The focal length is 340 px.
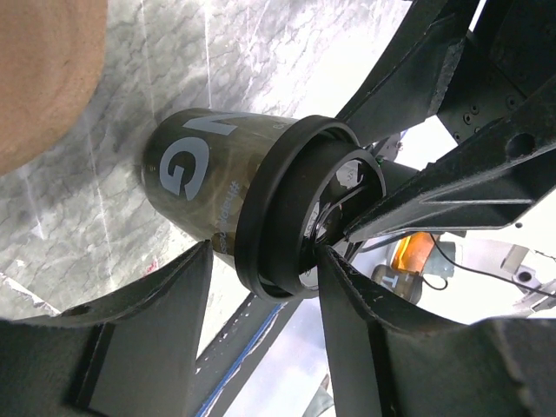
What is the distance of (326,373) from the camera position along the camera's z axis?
78.7cm

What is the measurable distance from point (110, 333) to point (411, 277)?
768mm

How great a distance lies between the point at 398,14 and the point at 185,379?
0.427m

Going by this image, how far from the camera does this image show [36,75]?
77 millimetres

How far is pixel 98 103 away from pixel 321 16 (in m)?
0.194

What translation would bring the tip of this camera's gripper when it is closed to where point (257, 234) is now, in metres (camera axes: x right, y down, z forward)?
(-0.001, -0.009, -0.026)

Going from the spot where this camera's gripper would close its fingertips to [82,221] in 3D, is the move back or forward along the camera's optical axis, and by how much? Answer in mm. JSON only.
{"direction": "forward", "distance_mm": 19}

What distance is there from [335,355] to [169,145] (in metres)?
0.120

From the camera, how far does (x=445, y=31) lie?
0.452ft

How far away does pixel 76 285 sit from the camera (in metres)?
0.179

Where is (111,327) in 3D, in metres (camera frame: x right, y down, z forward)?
(-0.030, 0.021, 0.062)

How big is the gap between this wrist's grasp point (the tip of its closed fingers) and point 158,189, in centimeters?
6.5

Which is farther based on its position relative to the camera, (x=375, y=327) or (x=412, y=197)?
(x=412, y=197)

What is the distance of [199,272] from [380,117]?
111mm

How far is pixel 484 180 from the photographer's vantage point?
0.455ft

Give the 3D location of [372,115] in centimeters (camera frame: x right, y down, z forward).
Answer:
(4.5, -4.5, 16.2)

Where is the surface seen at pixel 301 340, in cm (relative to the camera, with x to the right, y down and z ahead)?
(3.9, 20.5, 53.3)

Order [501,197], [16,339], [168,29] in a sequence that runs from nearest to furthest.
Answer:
[16,339], [501,197], [168,29]

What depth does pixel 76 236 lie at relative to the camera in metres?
0.169

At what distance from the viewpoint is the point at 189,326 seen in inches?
4.52

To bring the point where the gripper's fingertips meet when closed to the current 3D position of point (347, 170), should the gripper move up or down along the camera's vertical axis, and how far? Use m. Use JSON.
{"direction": "up", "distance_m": 0.034}

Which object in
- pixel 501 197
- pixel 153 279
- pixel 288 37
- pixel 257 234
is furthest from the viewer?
pixel 288 37

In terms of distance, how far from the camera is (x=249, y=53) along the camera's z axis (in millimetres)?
219

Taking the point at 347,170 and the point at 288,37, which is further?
the point at 288,37

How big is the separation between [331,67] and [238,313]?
0.820 feet

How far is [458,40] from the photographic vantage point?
144 millimetres

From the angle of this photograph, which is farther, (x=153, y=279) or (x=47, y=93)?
(x=153, y=279)
